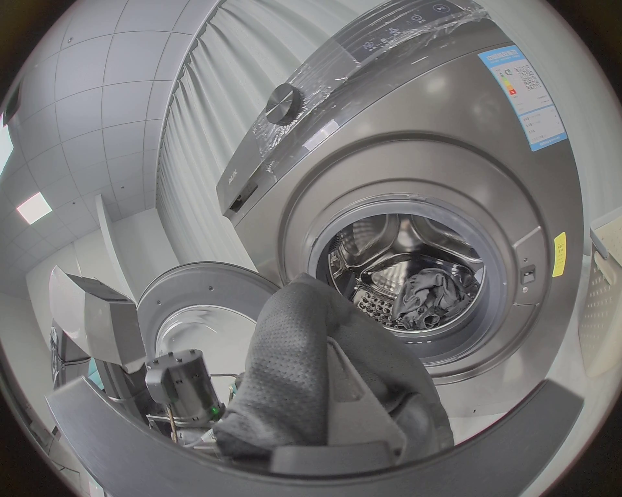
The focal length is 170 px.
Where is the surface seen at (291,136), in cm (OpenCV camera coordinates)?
(-2.8, -15.4, 20.6)

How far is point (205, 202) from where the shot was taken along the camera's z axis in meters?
1.365

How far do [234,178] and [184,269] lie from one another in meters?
0.211

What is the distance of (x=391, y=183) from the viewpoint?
178 mm

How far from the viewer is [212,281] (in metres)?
0.296

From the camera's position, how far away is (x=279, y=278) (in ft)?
1.208

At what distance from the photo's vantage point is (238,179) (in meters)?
0.307

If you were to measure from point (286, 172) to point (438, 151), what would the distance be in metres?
0.200

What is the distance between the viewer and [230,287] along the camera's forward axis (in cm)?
30.4

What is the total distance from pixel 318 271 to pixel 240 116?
1.077 metres

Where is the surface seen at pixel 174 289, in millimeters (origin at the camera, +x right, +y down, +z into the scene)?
(-277, 84, 276)

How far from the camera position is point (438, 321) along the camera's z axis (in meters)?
0.285

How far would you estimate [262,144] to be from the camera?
0.240 meters

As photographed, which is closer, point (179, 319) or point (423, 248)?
point (179, 319)

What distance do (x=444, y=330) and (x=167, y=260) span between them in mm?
3691

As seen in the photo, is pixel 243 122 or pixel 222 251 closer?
pixel 243 122

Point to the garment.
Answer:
(291,363)

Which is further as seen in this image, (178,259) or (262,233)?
(178,259)
